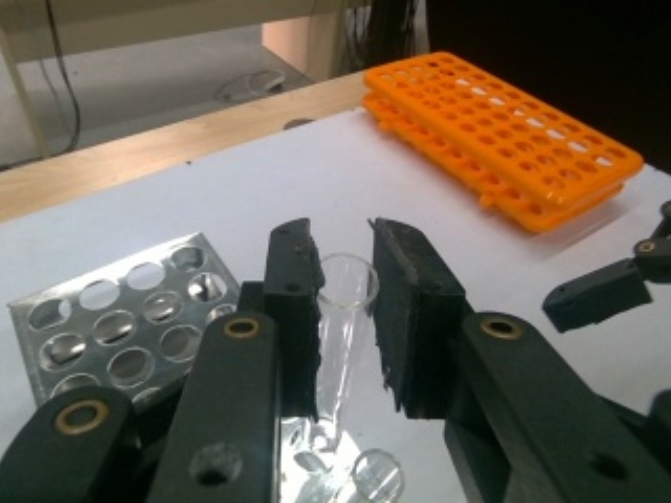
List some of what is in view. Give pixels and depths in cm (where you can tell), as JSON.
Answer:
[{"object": "metal rack", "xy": [126, 323], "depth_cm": 20.2}, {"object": "clear test tube", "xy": [338, 315]}]

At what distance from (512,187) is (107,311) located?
0.329 metres

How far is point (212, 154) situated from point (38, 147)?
54.75 inches

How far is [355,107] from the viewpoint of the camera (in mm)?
558

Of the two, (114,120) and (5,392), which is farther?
(114,120)

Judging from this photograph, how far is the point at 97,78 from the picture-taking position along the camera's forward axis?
1.892 meters

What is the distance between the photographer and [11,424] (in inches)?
9.17

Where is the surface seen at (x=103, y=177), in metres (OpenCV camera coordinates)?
(-0.221, -0.071, 0.416)

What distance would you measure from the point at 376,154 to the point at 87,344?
1.091ft

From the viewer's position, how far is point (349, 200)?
401 millimetres

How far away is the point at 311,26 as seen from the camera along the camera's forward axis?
191.4 cm

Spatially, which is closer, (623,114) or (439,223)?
(439,223)

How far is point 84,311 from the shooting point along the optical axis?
205 millimetres

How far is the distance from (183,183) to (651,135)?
0.993 metres

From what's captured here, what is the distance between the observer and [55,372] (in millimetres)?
183

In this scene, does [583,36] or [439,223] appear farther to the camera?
[583,36]

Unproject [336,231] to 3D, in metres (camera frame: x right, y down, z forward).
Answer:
(0.000, -0.016, 0.370)

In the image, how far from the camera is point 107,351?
0.192 metres
